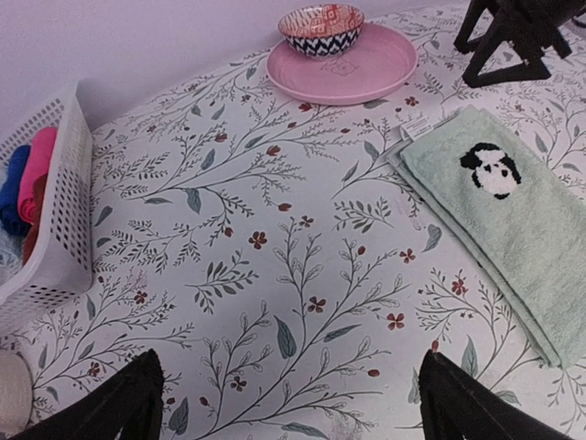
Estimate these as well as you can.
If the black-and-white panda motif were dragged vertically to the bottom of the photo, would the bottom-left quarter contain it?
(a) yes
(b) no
b
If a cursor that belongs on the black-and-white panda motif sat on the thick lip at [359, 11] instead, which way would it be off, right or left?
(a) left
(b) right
a
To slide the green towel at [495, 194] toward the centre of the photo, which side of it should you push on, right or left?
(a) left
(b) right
b
